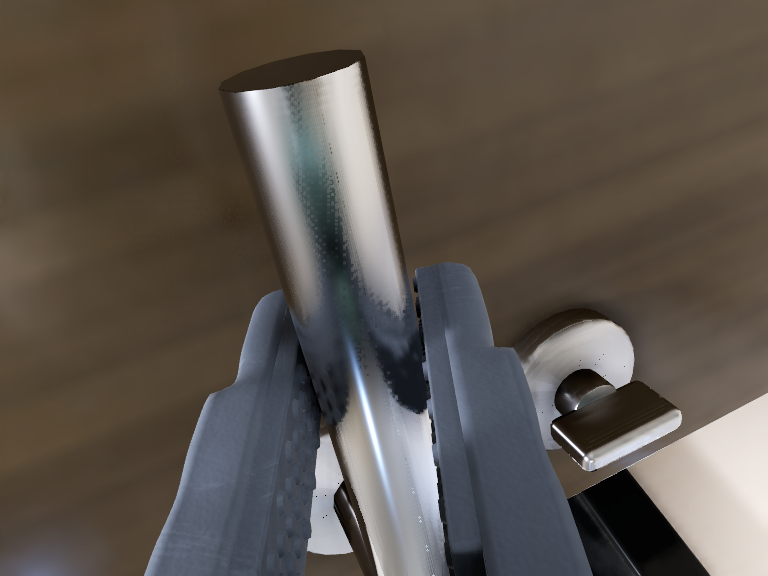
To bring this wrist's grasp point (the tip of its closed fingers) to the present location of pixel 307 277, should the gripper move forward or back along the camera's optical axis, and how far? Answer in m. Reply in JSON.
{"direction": "back", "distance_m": 0.052}

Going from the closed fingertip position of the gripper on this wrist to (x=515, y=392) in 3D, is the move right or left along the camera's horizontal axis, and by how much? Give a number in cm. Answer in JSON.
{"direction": "right", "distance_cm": 2.0}

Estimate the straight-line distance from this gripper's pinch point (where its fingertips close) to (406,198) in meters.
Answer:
0.031

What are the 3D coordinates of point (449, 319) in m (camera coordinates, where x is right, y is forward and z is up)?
(0.010, 0.096, -0.005)

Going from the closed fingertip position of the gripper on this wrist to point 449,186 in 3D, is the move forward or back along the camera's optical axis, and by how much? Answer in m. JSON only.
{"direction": "forward", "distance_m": 0.027}

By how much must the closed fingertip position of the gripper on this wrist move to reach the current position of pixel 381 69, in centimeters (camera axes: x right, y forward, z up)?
(0.3, 0.7, 4.5)

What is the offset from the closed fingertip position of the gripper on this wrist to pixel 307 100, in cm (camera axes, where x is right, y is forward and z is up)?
(-0.6, -6.5, 1.6)

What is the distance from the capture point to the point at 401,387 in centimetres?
9.4

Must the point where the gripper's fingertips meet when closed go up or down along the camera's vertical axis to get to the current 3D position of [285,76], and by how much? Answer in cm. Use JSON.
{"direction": "up", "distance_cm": 2.0}

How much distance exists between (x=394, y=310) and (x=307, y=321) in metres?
0.013

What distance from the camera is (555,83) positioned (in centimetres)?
16.2

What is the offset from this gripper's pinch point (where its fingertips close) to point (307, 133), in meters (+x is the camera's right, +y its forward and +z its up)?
(-0.006, -0.063, 0.013)

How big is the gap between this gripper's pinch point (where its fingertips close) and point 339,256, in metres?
0.055

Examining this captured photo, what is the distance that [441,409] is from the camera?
0.080 meters

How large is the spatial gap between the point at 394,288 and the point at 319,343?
14 mm

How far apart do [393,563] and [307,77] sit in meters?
0.088

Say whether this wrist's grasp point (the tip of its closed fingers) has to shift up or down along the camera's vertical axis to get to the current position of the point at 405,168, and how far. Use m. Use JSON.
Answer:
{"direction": "up", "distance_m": 0.025}

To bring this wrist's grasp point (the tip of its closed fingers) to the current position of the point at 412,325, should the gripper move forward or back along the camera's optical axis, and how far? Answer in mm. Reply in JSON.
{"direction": "back", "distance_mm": 41}

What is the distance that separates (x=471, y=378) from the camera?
0.083m

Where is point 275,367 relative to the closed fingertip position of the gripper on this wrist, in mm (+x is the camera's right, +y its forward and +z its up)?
(-14, -40, -18)
